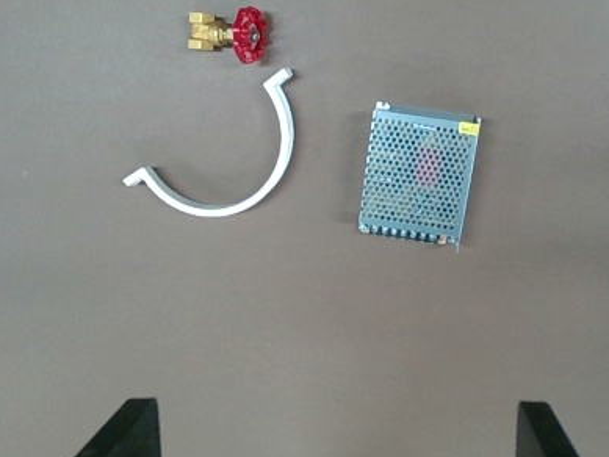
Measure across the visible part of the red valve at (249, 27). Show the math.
True size ≈ 5.0 cm
Edge pixels: (249, 7), (249, 63)
Size in the image = 63 - 7 = 56 px
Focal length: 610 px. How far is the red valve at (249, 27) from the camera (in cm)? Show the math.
Depth = focal length * true size / size in the image = 610 * 5.0 / 56 = 54.5 cm
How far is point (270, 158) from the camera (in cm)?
61.0
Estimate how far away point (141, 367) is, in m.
0.663
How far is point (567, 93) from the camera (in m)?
0.582
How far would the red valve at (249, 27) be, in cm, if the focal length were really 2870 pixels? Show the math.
Depth = focal length * true size / size in the image = 2870 * 5.0 / 56 = 256.2 cm
